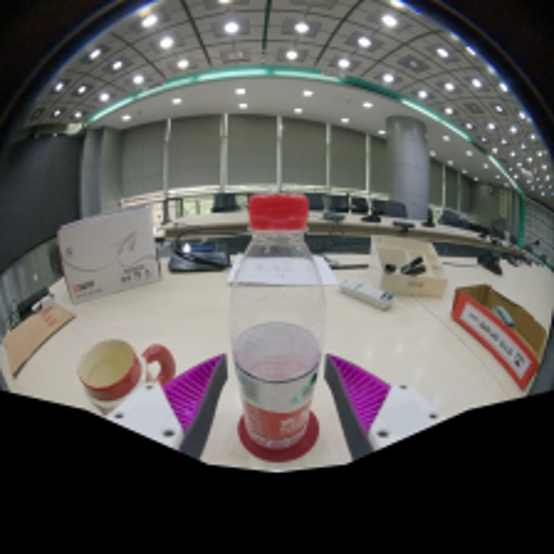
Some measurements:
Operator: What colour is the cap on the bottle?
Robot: The bottle's cap is red.
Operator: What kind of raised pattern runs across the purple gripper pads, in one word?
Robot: Ridges
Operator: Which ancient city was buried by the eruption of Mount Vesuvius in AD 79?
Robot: Pompeii was buried by the eruption.
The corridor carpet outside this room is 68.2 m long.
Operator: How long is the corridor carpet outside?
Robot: 68.2 m
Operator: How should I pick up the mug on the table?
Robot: By its handle, keeping it upright.
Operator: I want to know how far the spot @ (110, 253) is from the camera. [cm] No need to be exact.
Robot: Roughly 44 cm from the viewpoint.
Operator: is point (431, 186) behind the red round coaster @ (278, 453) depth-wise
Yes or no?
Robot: yes
